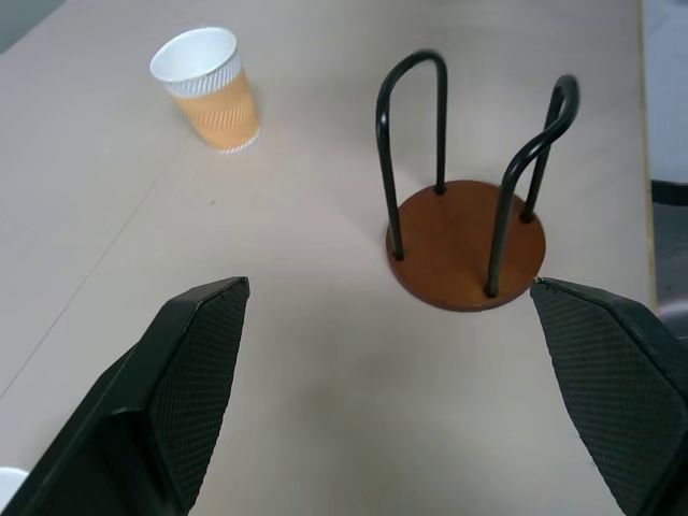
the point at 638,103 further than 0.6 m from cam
no
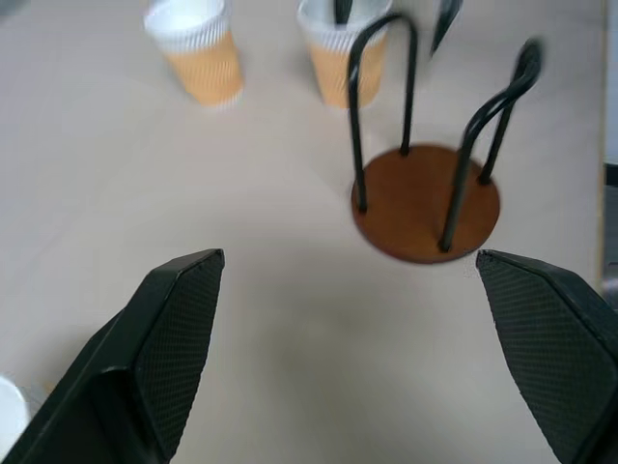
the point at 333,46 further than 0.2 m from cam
yes
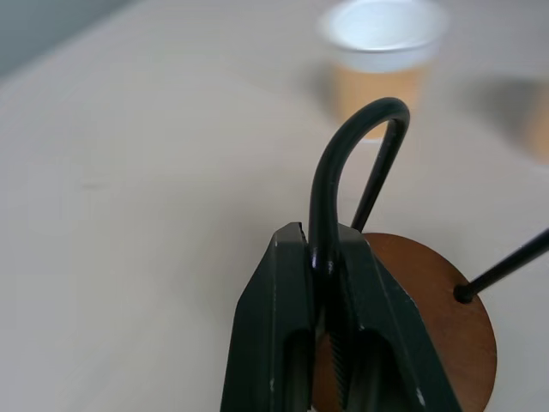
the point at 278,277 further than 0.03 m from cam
yes
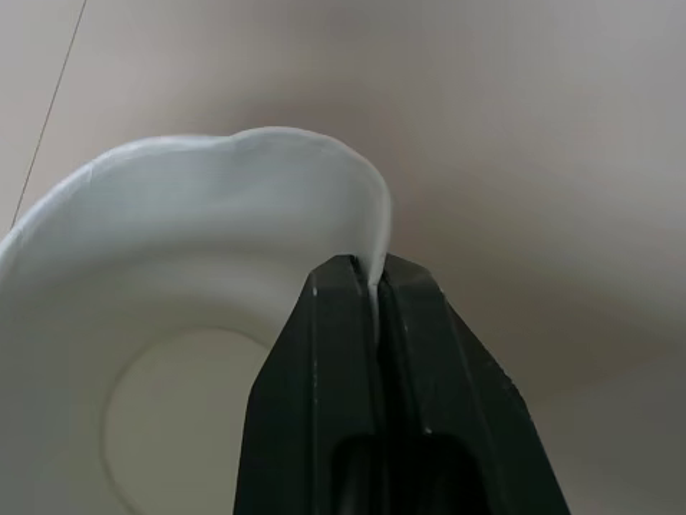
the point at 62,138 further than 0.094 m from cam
yes
